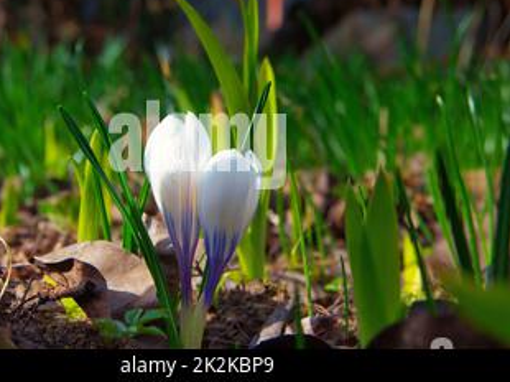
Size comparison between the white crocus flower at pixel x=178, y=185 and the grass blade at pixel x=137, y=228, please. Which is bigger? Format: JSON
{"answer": "grass blade"}

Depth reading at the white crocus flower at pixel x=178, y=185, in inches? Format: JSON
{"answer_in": 23}

